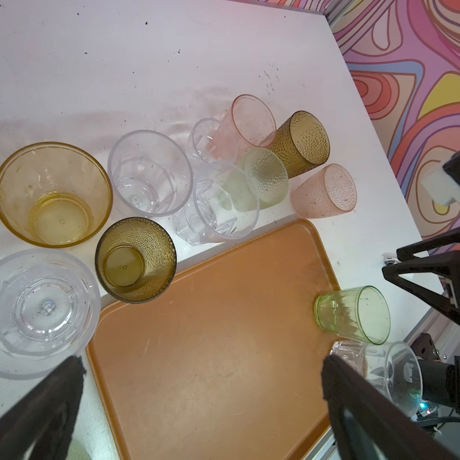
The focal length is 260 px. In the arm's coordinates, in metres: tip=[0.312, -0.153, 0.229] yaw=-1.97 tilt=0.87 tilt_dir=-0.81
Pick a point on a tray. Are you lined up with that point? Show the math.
Tray: at (206, 360)
Spot straight below the gripper: (113, 335)
Gap right in the image ~ 0.113 m
Gap up in the image ~ -0.031 m
Image right, in the arm's axes = (cos(yaw), sin(yaw)) = (cos(-1.97), sin(-1.97)) = (-0.389, -0.921)
Image up, in the arm's axes = (-sin(yaw), cos(yaw)) = (0.921, -0.389)
Move = gap right * image right + gap up * image up = 0.113 * (-0.389, -0.921) + (-0.031) * (0.921, -0.389) = (-0.073, -0.092) m
New position = tip + move = (0.312, -0.153) + (-0.073, -0.092) = (0.239, -0.245) m
Length of the move = sqrt((-0.073)**2 + (-0.092)**2) = 0.117 m
Lined up (within 0.02 m)? 0.117 >= 0.02, so no
